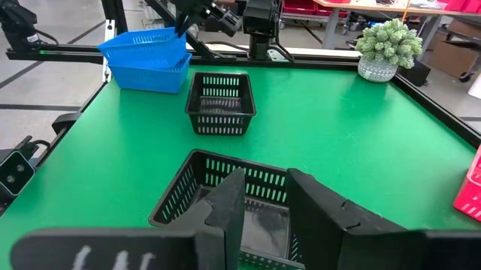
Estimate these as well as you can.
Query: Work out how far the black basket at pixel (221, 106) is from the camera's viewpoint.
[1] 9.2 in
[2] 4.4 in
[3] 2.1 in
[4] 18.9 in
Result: [4]
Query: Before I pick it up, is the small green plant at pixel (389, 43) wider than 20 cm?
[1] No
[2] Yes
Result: [1]
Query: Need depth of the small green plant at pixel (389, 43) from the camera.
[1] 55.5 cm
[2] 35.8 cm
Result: [1]
